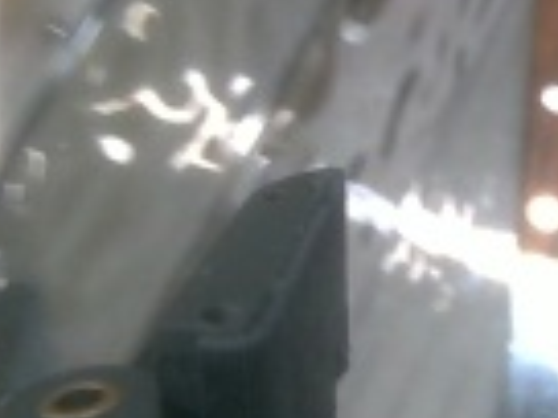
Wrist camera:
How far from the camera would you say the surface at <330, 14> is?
Approximately 14.9 centimetres.
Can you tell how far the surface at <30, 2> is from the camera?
Maybe 27.1 centimetres.
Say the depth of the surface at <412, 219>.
I'd estimate 20.9 centimetres.
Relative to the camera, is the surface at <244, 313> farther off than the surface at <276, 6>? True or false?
False
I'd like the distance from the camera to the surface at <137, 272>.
Roughly 19.8 centimetres.
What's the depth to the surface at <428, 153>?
Roughly 20.7 centimetres.
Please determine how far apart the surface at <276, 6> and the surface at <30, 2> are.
Around 9.5 centimetres.
